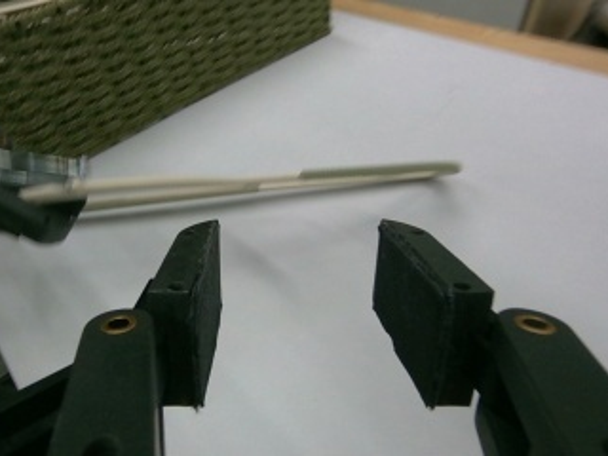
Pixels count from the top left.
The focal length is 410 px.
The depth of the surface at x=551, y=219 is 27.6 cm.
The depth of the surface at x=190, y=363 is 7.3 cm.
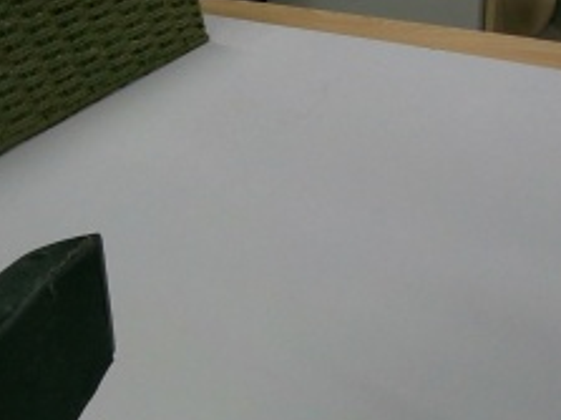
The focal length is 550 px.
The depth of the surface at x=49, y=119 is 47.0 cm.
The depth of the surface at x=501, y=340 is 23.3 cm.
